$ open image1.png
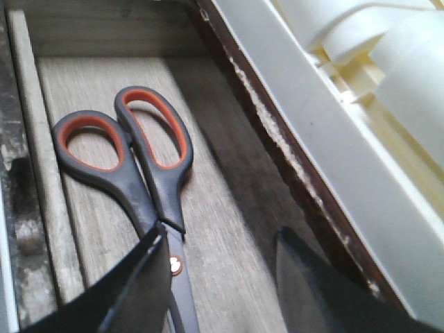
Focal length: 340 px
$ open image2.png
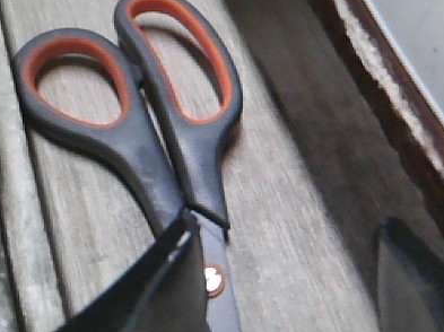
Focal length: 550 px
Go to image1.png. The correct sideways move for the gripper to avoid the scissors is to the right.
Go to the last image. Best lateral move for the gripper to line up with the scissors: left.
